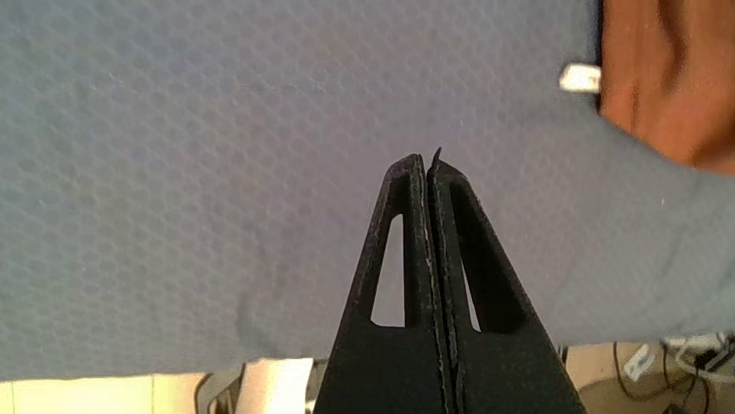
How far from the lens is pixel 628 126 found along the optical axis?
0.891ft

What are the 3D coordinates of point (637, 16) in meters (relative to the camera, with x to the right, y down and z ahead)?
(0.137, -0.097, 0.248)

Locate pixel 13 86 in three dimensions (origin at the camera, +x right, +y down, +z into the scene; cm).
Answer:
(-12.9, -4.4, 18.6)

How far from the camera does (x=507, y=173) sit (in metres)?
0.269

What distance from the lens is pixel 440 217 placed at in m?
0.103

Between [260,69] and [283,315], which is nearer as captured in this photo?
[260,69]

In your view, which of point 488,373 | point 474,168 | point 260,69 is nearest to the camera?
point 488,373

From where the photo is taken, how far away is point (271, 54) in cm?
21.1

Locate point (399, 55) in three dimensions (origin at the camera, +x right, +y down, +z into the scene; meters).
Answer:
(0.015, -0.069, 0.230)

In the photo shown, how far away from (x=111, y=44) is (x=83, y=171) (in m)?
0.052

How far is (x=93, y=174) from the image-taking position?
0.205 metres

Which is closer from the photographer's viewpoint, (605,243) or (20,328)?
(20,328)

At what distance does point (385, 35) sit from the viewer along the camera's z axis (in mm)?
225

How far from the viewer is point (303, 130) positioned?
22.6cm

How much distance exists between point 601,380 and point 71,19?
4.274 feet

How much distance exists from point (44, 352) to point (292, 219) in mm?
131

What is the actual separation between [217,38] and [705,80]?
0.782 ft

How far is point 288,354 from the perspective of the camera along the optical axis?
277mm

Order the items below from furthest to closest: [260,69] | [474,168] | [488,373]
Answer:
[474,168], [260,69], [488,373]

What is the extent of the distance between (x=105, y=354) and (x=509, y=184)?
221mm

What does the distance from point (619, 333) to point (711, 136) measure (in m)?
0.165

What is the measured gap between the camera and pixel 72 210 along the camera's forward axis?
0.209m
